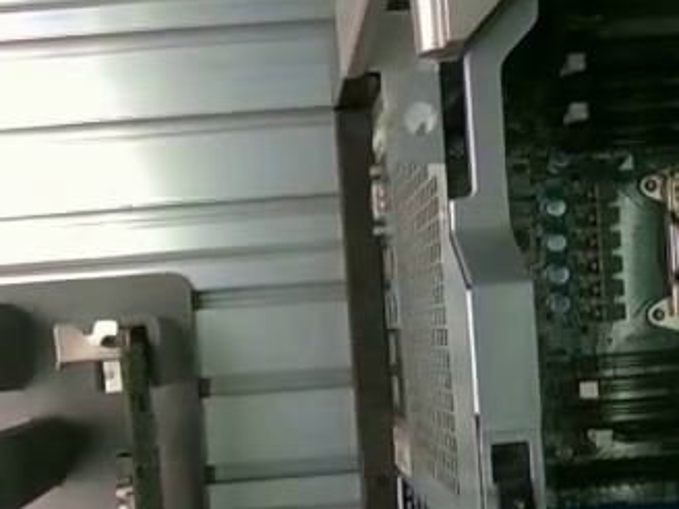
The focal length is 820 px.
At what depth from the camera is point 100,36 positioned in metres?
0.377

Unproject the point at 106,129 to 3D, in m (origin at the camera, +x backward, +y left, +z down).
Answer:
(-0.373, 0.106, -0.056)

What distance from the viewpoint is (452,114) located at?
0.740 feet

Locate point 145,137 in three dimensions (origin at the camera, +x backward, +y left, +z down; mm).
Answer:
(-374, 88, -52)

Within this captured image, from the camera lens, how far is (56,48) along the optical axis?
1.229 feet

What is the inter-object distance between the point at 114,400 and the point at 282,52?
174 mm

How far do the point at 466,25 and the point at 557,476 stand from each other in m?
0.214

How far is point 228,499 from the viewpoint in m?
0.361

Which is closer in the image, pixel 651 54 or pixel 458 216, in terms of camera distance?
pixel 458 216

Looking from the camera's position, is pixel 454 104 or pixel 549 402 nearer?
pixel 454 104

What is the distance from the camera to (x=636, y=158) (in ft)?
1.206

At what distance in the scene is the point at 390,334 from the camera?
0.347m

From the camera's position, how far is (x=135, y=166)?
372 millimetres

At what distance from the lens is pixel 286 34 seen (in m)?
0.382

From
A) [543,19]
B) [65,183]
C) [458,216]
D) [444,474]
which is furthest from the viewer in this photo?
[65,183]

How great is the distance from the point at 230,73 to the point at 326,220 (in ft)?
0.260

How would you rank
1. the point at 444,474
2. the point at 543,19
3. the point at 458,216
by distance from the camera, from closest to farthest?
the point at 458,216 → the point at 444,474 → the point at 543,19

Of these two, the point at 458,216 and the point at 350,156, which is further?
the point at 350,156

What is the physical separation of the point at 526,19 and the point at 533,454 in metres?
0.116

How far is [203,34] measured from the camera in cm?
38.0

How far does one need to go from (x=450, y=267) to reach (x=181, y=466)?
19.2cm

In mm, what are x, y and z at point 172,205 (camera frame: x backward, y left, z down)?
(-372, 76, -21)

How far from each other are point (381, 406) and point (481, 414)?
0.153 meters
